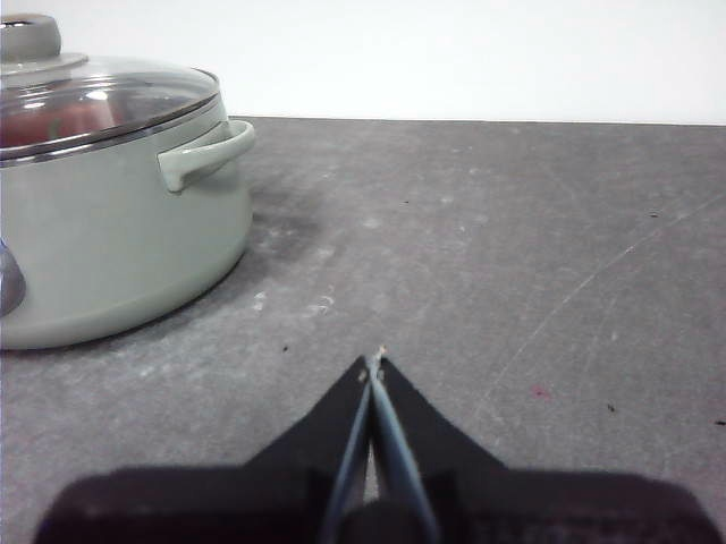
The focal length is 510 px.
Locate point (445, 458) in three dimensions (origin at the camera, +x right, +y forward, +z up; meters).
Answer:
(0.012, 0.081, -0.030)

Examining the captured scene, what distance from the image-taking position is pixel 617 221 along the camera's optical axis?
45.3cm

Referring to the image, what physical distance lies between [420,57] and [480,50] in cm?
8.3

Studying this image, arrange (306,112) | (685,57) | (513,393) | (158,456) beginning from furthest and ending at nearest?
(306,112), (685,57), (513,393), (158,456)

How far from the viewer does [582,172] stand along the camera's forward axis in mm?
552

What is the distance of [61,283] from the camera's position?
29.9 cm

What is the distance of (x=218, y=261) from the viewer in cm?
36.9

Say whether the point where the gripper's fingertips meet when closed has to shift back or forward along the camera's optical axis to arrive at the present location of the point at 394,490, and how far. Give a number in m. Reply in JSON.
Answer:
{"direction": "back", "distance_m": 0.037}

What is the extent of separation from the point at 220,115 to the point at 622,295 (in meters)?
0.310

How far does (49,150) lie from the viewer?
0.272 metres

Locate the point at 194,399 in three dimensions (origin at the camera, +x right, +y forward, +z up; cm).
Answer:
(-10.4, 30.1, -7.6)

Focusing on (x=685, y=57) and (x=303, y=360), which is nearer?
(x=303, y=360)

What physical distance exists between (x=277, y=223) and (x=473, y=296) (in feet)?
0.708

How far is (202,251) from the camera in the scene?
1.151ft

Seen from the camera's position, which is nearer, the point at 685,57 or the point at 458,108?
the point at 685,57

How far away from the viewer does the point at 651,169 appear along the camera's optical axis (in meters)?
0.546

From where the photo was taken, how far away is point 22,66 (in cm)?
32.4

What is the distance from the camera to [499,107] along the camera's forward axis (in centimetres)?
72.6

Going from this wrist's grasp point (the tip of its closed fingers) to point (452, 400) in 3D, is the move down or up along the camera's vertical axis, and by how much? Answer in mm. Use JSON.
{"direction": "down", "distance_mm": 48}

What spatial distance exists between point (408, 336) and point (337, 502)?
0.857ft

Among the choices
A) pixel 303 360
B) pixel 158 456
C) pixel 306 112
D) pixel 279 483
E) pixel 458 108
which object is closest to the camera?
pixel 279 483

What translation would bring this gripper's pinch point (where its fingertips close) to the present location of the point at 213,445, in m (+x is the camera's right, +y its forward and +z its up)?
(-0.084, 0.138, -0.067)

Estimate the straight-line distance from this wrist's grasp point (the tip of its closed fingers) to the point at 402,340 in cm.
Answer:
20.3

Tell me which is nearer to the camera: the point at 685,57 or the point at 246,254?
the point at 246,254

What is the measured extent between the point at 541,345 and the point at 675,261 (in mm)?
154

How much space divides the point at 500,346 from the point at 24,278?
0.929ft

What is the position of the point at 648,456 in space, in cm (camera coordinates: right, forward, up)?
(13.5, 25.0, -9.1)
